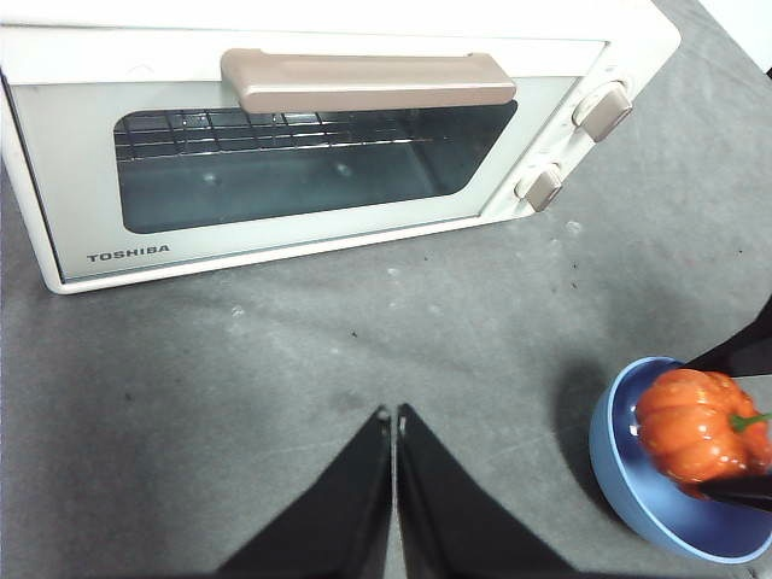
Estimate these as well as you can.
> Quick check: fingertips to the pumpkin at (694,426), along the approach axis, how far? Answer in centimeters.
approximately 17.7 centimeters
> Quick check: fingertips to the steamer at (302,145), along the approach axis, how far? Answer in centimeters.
approximately 32.3 centimeters
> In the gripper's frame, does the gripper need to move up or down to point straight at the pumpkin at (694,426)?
down
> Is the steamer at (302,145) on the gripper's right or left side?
left
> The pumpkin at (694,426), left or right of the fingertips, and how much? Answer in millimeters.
right by 179 millimeters
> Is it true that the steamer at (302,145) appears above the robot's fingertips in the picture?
yes
